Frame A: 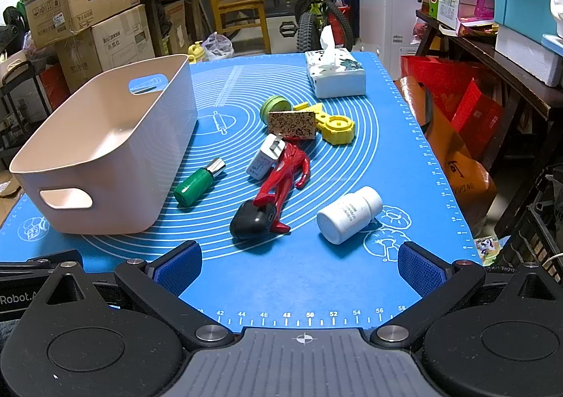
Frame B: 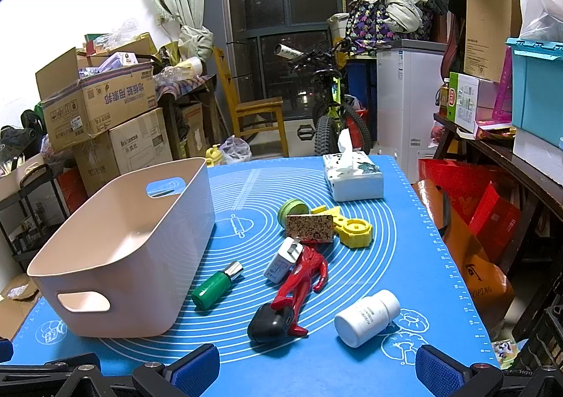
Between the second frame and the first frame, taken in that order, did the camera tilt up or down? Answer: Down
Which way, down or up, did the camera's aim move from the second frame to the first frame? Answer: Down
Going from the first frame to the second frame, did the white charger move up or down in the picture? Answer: Down
